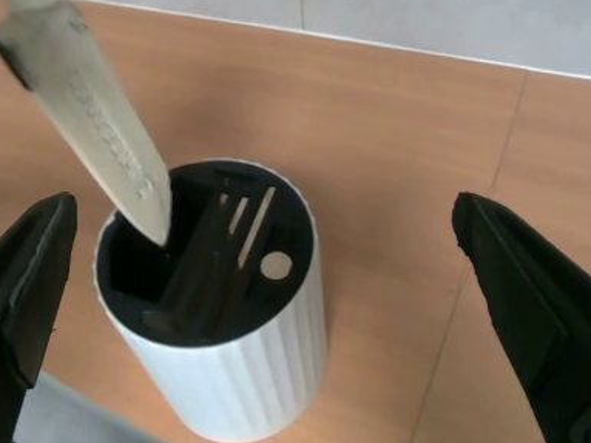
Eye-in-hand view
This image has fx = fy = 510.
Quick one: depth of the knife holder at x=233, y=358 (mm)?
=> 302mm
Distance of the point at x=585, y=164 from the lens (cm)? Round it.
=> 58cm
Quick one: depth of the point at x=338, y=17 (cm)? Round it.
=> 74cm
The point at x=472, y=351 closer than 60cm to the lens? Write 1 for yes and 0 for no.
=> 1
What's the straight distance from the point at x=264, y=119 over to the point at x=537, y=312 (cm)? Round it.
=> 59cm
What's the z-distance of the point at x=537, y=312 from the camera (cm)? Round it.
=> 10cm
